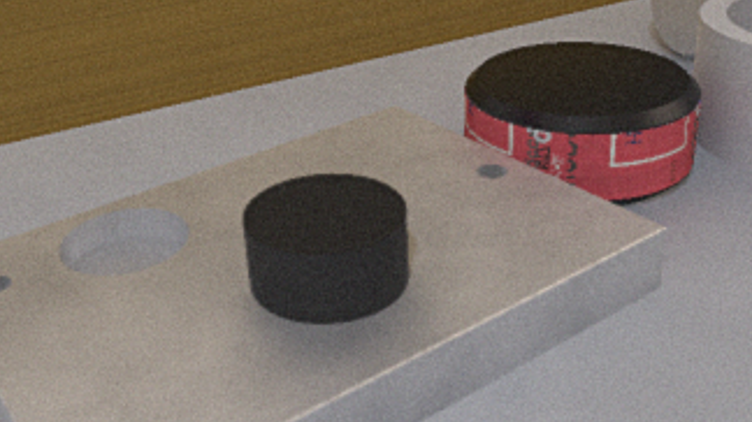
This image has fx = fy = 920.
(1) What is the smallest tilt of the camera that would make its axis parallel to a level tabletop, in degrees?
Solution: about 29°
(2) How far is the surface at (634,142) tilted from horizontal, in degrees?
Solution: about 89°
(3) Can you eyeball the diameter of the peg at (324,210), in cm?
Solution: about 4 cm
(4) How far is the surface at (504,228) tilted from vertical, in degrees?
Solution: about 90°
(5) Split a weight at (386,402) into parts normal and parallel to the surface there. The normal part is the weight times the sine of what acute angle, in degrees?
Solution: about 0°
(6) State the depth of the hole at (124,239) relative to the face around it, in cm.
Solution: about 1 cm
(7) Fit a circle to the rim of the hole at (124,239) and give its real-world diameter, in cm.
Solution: about 4 cm
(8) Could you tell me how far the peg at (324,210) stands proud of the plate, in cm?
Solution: about 2 cm
